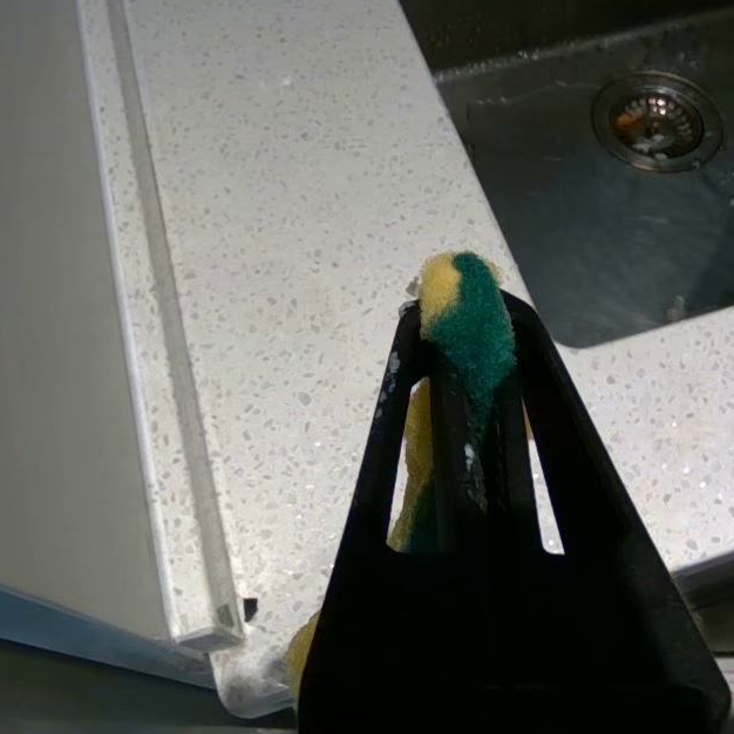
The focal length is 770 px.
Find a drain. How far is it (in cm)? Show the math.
Pixel: (658, 124)
Edges: (592, 121), (720, 121)
Apparent size = 720 - 592 = 128 px
Physical size: about 11.9 cm
Depth = focal length * physical size / apparent size = 770 * 11.9 / 128 = 71.6 cm
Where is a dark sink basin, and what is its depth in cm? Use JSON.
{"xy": [631, 39], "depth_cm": 73.2}
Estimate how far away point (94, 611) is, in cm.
21.2
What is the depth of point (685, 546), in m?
0.296
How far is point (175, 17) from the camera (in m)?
0.445
